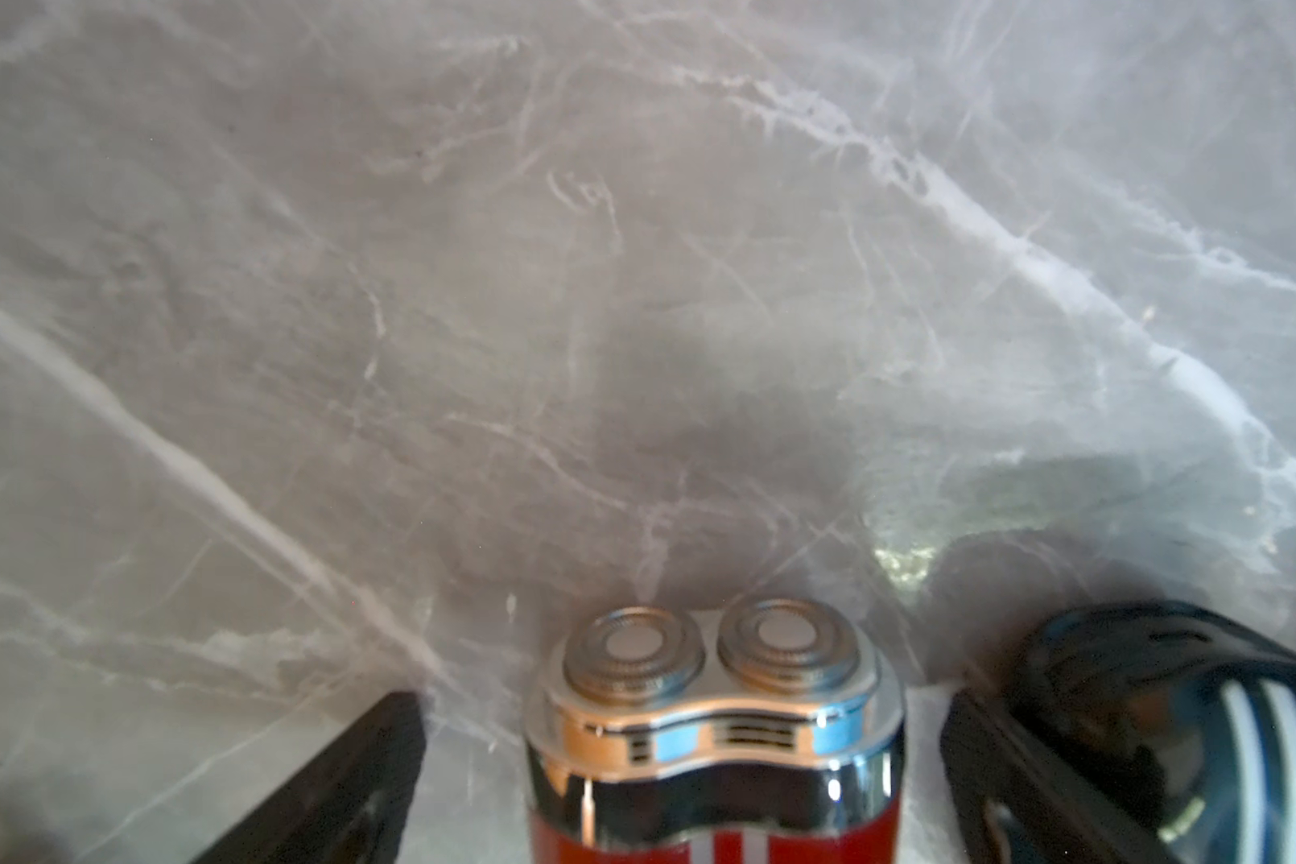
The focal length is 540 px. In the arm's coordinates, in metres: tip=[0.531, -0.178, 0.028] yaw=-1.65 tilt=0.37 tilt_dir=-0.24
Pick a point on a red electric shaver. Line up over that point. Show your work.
Red electric shaver: at (714, 742)
Where the gripper would land: (687, 720)
Offset right in the image ≈ 0.002 m
Offset up in the image ≈ 0.013 m (measured parallel to the ground, though from here the point appears below the landing spot)
Image right, in the arm's axes = (cos(yaw), sin(yaw)) = (cos(-1.65), sin(-1.65)) = (-0.079, -0.997)
Image up, in the arm's axes = (-sin(yaw), cos(yaw)) = (0.997, -0.079)
Move = offset right × image right + offset up × image up = 0.002 × (-0.079, -0.997) + 0.013 × (0.997, -0.079) = (0.013, -0.003) m
Goal = tip + move = (0.531, -0.178) + (0.013, -0.003) = (0.544, -0.181) m
Length of the move = √(0.013² + (-0.003)²) = 0.013 m
Lined up already (within 0.02 m)? 0.013 < 0.02, so yes
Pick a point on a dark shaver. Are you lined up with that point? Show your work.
Dark shaver: at (1186, 742)
Where the gripper would land: (687, 720)
Offset right in the image ≈ 0.067 m
Offset up in the image ≈ 0.009 m (measured parallel to the ground, though from here the point appears below the landing spot)
Image right, in the arm's axes = (cos(yaw), sin(yaw)) = (cos(-1.65), sin(-1.65)) = (-0.079, -0.997)
Image up, in the arm's axes = (-sin(yaw), cos(yaw)) = (0.997, -0.079)
Move = offset right × image right + offset up × image up = 0.067 × (-0.079, -0.997) + 0.009 × (0.997, -0.079) = (0.004, -0.068) m
Goal = tip + move = (0.531, -0.178) + (0.004, -0.068) = (0.535, -0.246) m
Length of the move = √(0.004² + (-0.068)²) = 0.068 m
Lined up (within 0.02 m)? 0.068 ≥ 0.02, so no
